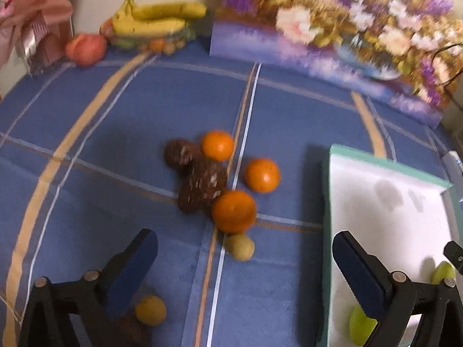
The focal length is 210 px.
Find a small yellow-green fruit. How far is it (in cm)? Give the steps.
Location: (239, 247)
Edge pixels: (229, 234), (251, 258)
Apparent size = √((251 − 229)² + (258 − 234)²) = 33 px
Real size ≈ 2.7 cm
Distance from the camera = focal length × real size / apparent size = 210 × 2.7 / 33 = 17.2 cm
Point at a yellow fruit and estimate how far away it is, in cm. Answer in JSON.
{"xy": [151, 310], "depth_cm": 12.4}
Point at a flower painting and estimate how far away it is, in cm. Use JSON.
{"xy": [325, 13], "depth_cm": 28.3}
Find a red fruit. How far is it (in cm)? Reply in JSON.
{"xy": [85, 43], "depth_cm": 28.0}
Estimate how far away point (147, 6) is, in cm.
31.1
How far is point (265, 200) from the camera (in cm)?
21.4
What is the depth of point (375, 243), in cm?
19.8
